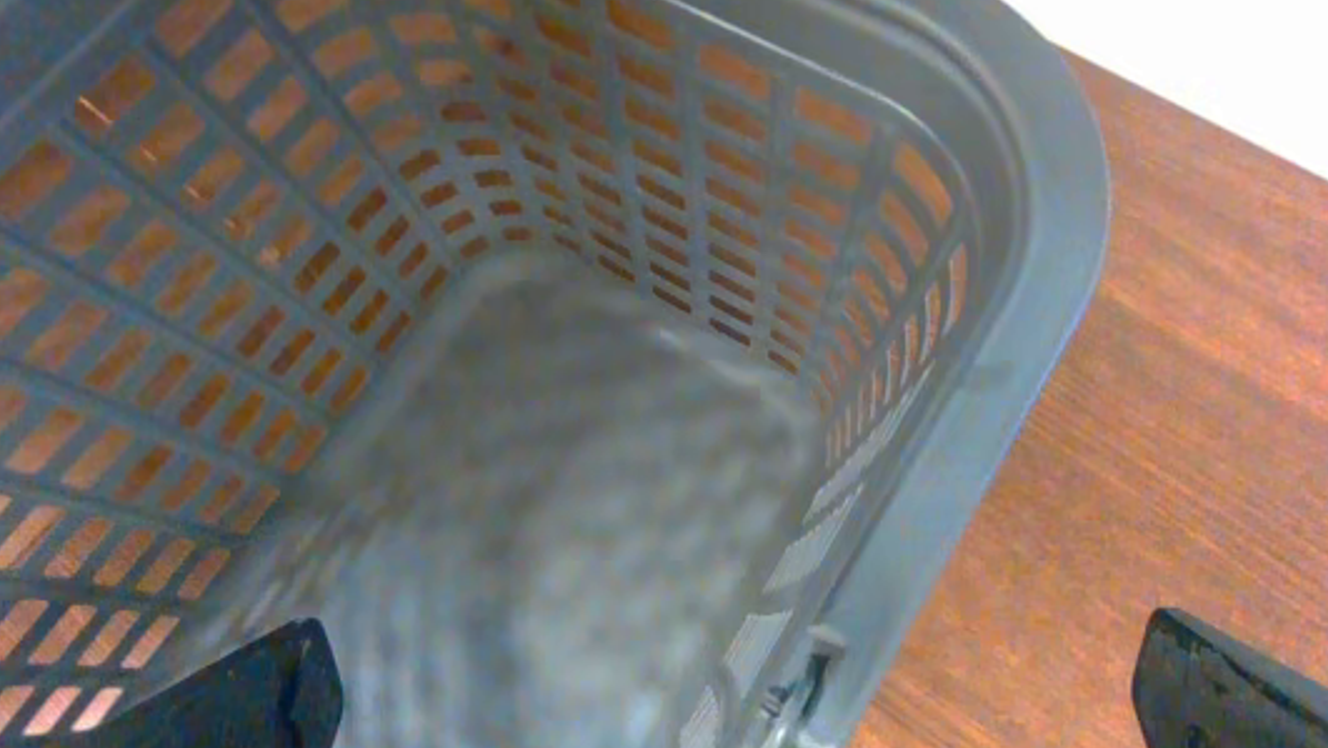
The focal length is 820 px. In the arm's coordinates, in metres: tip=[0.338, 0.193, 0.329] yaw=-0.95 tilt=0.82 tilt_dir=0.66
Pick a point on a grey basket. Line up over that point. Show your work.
Grey basket: at (293, 111)
Spot straight below the gripper: (750, 670)
Offset right in the picture ≈ -0.188 m
Offset up in the picture ≈ 0.210 m
Picture right, in the arm's axes = (cos(yaw), sin(yaw)) = (cos(-0.95), sin(-0.95)) = (0.582, -0.813)
Picture up, in the arm's axes = (-sin(yaw), cos(yaw)) = (0.813, 0.582)
Move = offset right × picture right + offset up × picture up = -0.188 × (0.582, -0.813) + 0.210 × (0.813, 0.582) = (0.061, 0.275) m
Target = tip + move = (0.338, 0.193) + (0.061, 0.275) = (0.399, 0.468) m
Length of the move = √(0.061² + 0.275²) = 0.282 m
Lined up to begin with (within 0.02 m)? 0.282 ≥ 0.02, so no
